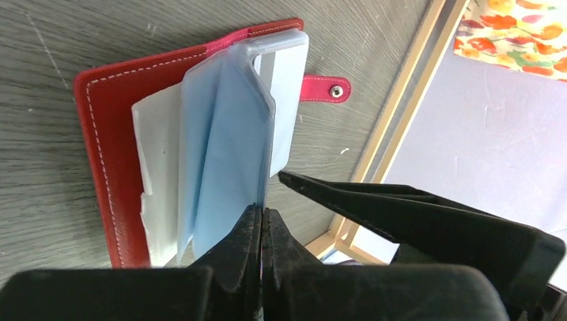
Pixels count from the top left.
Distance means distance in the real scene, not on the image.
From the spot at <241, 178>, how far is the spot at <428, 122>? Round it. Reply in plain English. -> Estimated: 24 in.
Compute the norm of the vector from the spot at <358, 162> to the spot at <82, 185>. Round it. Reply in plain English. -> Roughly 17 in.
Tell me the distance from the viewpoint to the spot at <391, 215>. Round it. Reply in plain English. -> I'd estimate 6 in.
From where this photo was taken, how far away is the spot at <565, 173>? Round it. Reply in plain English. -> About 23 in from the camera.
